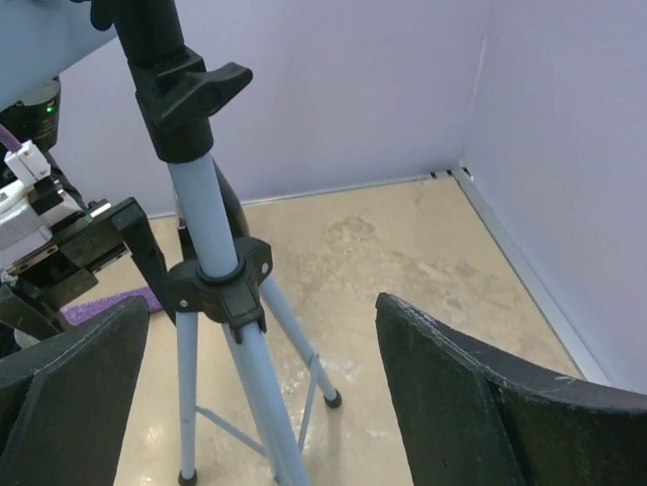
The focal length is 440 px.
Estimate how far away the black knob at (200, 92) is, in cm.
13.4
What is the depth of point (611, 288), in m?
0.473
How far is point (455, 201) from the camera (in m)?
0.723
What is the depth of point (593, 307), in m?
0.502
